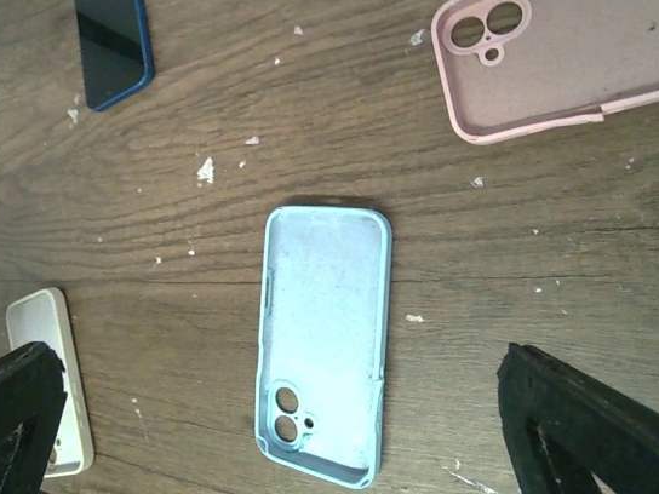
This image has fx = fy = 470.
Measuring sideways from the pink phone case at (554, 46), which edge of the frame, left or right, could a ruler reach only in the longest distance?
Left.
If you counted objects on each side of the photo's vertical midline, which side's count, right or left, would include the pink phone case at (554, 46)?
Right.
